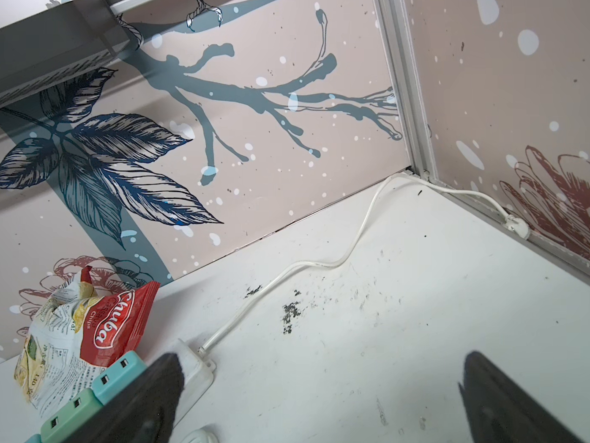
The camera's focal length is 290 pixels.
Q1. By how much should the gripper move forward to bring its tips level with the chips bag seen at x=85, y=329? (in cm) Just the number.
A1. 20.2

Q2. is the chips bag left of the jaws
Answer yes or no.
A2. yes

